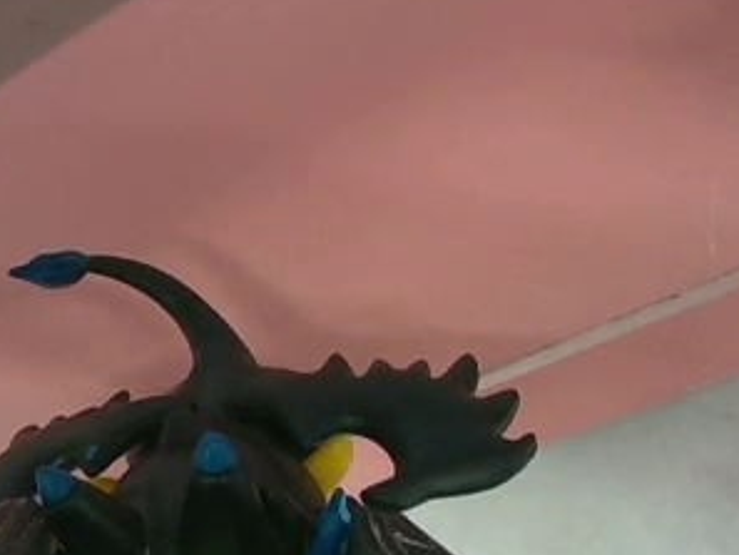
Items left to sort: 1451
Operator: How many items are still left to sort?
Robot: There are 1451 items left to sort.
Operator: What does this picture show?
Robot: A dark spiky toy-like figure with blue tips and bits of yellow sits at the bottom of the view, in front of a pink surface with a pale line across it.
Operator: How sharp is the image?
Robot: Somewhat blurry and soft
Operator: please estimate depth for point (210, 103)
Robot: About 215 mm
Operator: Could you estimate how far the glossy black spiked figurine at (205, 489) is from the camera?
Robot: About 132 mm
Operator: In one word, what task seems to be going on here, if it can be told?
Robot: Unclear
